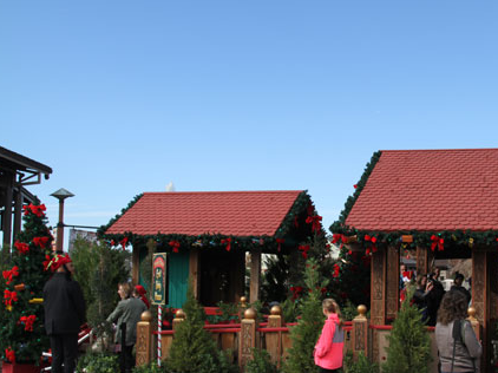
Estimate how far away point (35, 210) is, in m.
11.836
